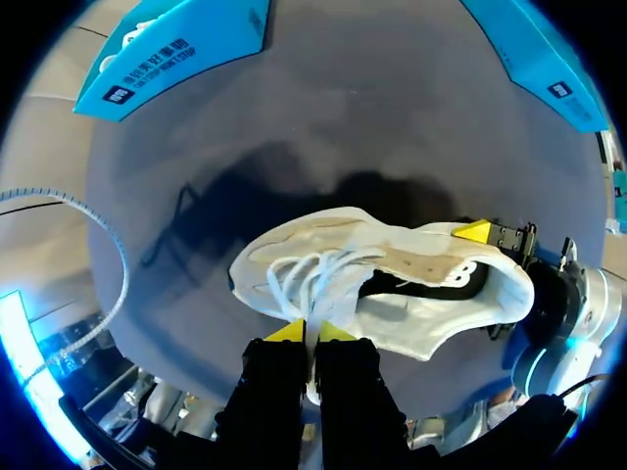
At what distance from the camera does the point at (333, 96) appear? roughly 8 inches
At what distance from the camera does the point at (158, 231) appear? roughly 10 inches
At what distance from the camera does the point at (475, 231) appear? roughly 6 inches
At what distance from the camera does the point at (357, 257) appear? roughly 5 inches
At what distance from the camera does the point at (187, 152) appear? roughly 9 inches
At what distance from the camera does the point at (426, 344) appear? roughly 5 inches
